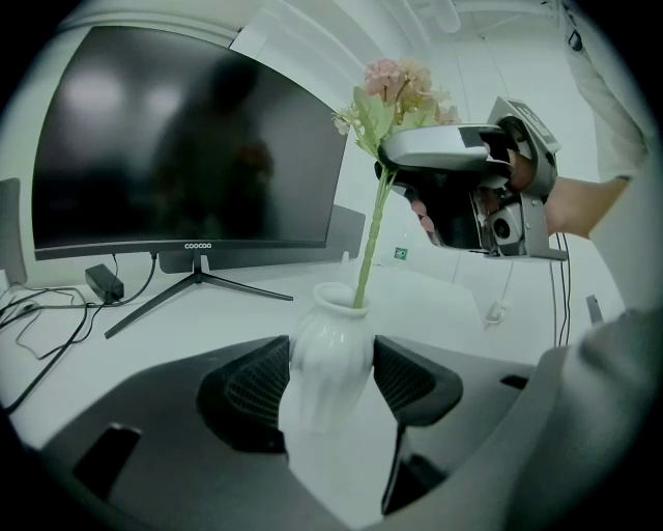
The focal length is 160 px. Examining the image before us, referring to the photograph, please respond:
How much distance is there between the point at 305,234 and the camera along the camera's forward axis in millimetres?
378

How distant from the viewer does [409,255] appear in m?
0.830

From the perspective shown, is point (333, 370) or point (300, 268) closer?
point (333, 370)

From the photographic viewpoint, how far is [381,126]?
0.095 m

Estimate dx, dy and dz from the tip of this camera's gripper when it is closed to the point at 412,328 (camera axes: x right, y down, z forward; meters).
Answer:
(0.160, 0.082, 0.181)

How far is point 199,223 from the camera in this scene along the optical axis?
20.2 centimetres

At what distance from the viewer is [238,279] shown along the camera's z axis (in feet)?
1.151

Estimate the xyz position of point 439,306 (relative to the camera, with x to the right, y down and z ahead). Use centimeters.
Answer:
(32.8, 13.2, 41.3)

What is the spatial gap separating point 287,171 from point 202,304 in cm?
30.0

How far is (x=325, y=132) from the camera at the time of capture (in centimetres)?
30.8

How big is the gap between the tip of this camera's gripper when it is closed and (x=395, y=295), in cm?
39.0

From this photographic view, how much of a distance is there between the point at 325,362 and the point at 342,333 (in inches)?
0.68

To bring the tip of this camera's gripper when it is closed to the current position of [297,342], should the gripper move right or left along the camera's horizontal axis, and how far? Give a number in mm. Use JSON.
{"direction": "left", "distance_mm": 27}

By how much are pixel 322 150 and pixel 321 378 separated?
413 millimetres

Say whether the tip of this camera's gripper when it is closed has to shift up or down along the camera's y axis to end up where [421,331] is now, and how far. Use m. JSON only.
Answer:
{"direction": "down", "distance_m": 0.087}

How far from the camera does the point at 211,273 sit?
1.091 ft

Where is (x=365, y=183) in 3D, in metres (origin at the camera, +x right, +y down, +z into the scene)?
(0.182, -0.443, 0.797)

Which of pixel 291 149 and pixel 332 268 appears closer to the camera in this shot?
pixel 291 149

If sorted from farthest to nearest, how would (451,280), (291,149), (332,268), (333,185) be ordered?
(451,280) → (332,268) → (333,185) → (291,149)

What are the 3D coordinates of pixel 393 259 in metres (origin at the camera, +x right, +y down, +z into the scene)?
(0.352, -0.021, 0.867)

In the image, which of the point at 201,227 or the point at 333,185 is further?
the point at 333,185

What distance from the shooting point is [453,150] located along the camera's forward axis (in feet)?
0.238

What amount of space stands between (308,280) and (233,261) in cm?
21.5

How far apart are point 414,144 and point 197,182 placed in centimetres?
28.0

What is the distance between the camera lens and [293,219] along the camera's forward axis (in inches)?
13.35

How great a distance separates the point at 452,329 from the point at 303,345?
38.3cm

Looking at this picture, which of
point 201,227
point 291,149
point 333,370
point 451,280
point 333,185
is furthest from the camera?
point 451,280
